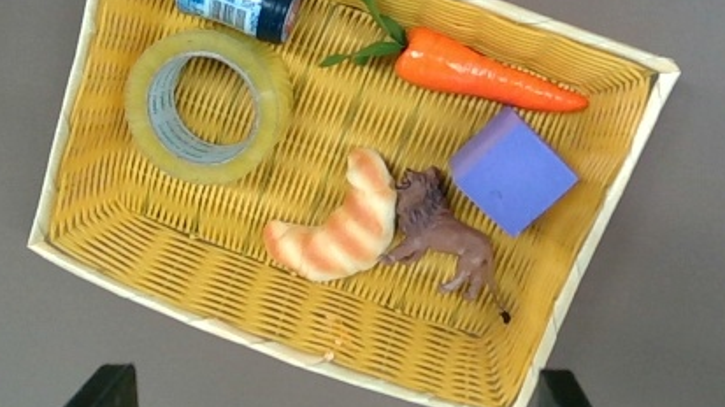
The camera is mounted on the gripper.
<question>If I widen the canvas only on the side where the tape lies relative to the gripper, do I extend the left or right edge?</question>
<answer>left</answer>
<question>Which half of the frame is the better place to drop a tool that must not touch the part of the yellow basket at x=157, y=239, left or right?</question>
<answer>right</answer>
<question>If the tape slid straight away from the gripper, which way would it move across this image, left or right?</question>
<answer>left</answer>
<question>One statement says the yellow basket at x=157, y=239 is right of the image centre; another says it is left. Which should be accepted, the second or the first?</question>
<answer>the second</answer>
